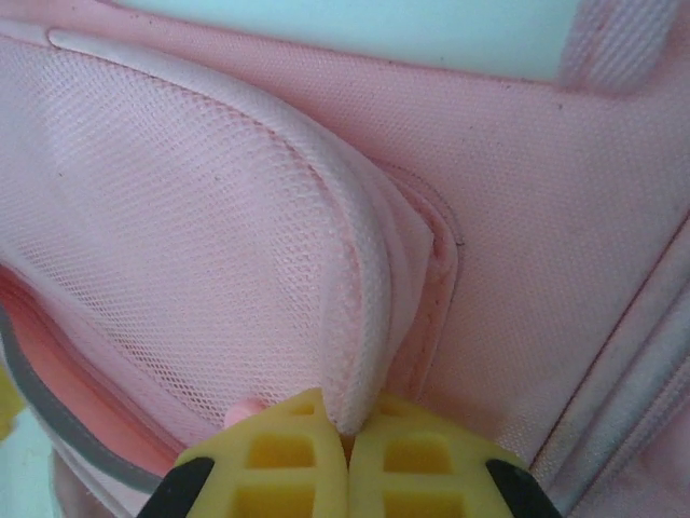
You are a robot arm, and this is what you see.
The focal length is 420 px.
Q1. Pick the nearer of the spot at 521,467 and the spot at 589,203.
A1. spot at 521,467

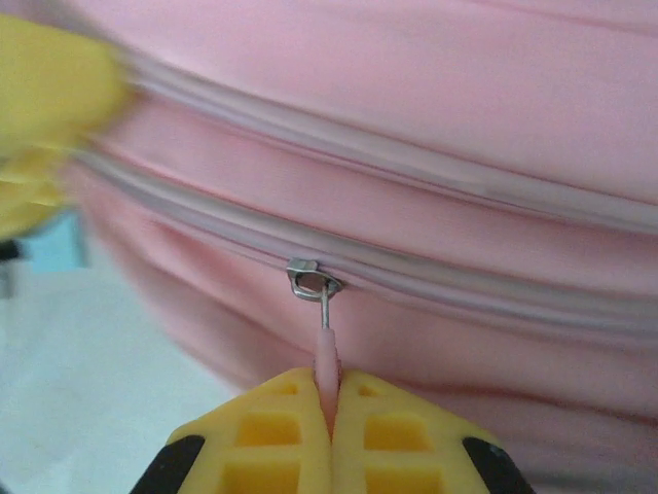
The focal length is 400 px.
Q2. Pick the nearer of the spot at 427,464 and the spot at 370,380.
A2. spot at 427,464

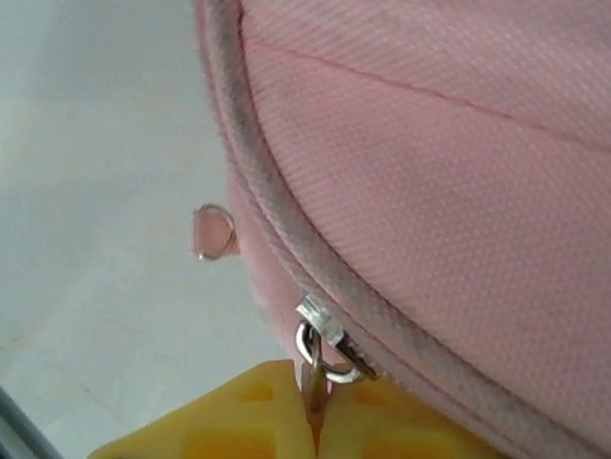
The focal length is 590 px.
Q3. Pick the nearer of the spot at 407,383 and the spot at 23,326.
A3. spot at 407,383

